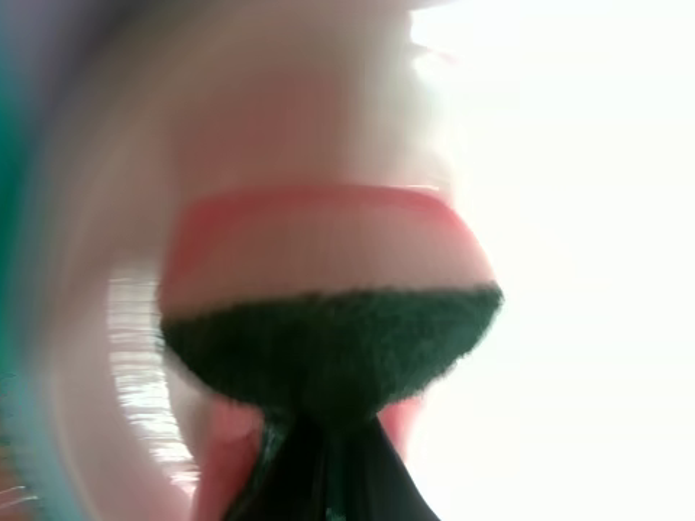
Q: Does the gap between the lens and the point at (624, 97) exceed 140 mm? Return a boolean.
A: False
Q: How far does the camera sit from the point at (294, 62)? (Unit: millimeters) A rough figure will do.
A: 80 mm
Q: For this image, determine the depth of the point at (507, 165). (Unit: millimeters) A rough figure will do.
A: 90 mm
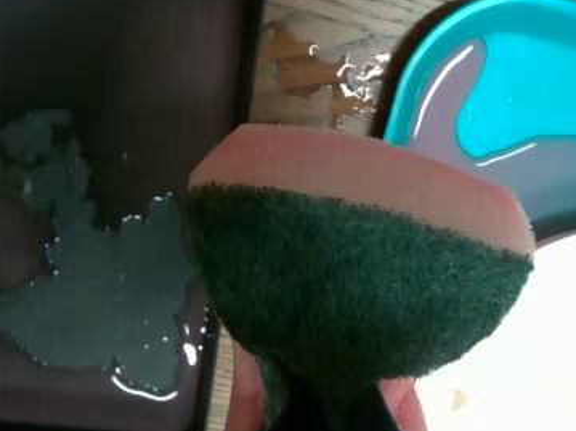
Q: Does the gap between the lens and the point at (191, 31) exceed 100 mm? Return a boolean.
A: True
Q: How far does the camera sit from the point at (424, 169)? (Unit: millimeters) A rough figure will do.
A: 88 mm
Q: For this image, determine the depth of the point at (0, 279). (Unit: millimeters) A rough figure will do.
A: 247 mm
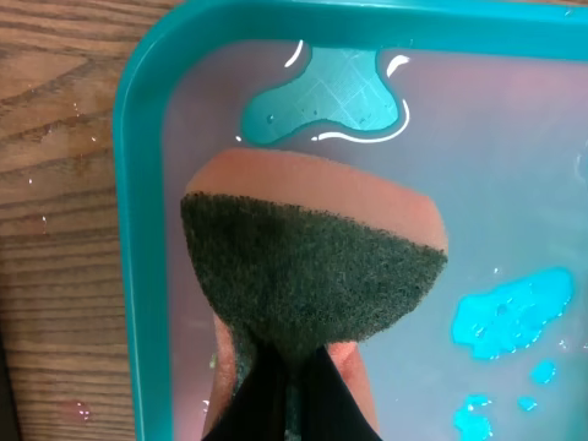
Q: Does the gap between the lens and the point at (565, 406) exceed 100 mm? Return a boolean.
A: True
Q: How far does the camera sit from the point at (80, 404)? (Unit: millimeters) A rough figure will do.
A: 184 mm
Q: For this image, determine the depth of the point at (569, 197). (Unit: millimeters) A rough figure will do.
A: 169 mm
